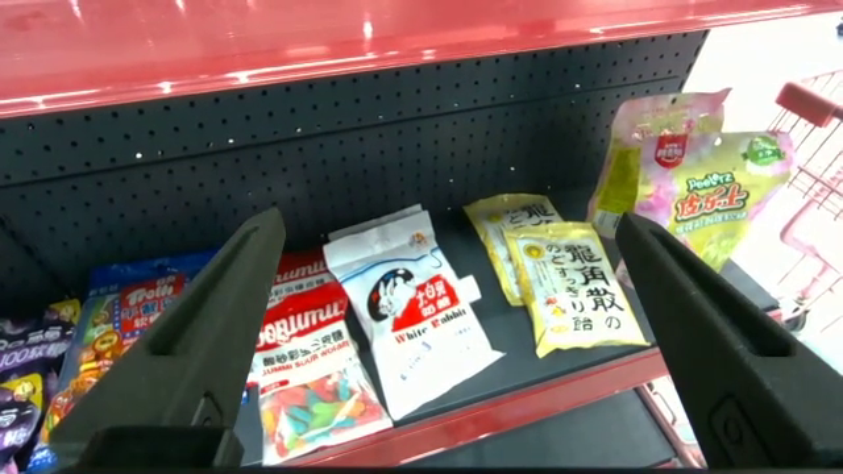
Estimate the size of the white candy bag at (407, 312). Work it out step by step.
Physical size ≈ 20.9 cm
Edge pixels: (365, 231), (448, 389)
Size in pixels = √((448 - 365)² + (389 - 231)²) = 178 px
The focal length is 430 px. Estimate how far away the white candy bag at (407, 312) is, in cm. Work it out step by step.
Depth = focal length · physical size / size in pixels = 430 · 20.9 / 178 = 50.5 cm
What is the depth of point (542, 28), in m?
0.16
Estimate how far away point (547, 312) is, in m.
0.51
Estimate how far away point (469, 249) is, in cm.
60.2
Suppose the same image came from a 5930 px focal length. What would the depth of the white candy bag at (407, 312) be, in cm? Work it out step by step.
Depth = focal length · physical size / size in pixels = 5930 · 20.9 / 178 = 696.3 cm
